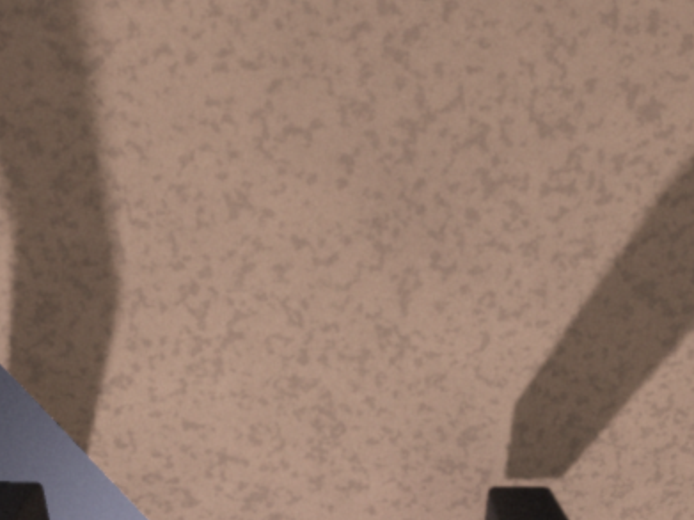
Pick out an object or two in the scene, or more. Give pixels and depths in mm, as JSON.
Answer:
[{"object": "box", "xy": [398, 245], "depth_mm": 87}]

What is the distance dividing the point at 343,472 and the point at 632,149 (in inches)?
2.55

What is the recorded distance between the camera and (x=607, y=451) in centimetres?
10.0

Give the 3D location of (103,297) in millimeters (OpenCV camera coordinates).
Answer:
(-35, 5, 88)

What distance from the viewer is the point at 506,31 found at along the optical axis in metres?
0.08

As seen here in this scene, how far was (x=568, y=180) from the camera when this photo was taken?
0.279 feet

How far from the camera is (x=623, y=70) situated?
81mm

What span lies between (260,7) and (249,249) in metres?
0.03

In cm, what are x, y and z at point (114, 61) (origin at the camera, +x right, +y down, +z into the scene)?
(-2.9, -2.5, 7.7)

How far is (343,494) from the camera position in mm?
101

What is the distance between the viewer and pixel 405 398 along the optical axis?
9.5 cm

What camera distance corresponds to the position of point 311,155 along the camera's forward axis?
8.2 cm

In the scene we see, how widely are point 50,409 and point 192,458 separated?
0.02 m

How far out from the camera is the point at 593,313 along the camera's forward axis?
9.2 cm
